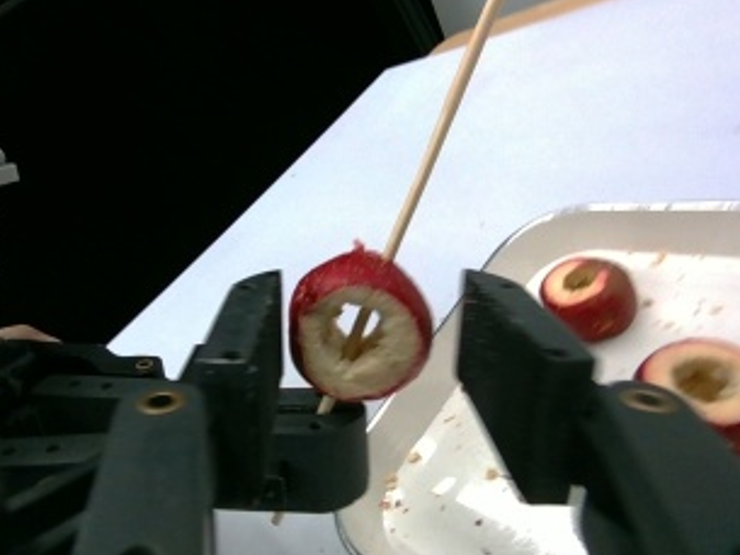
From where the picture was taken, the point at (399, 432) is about 0.19 m away.
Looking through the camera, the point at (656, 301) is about 0.18 m away.
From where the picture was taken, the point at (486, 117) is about 0.36 m away.
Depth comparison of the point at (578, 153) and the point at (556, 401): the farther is the point at (578, 153).
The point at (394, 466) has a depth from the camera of 0.18 m.
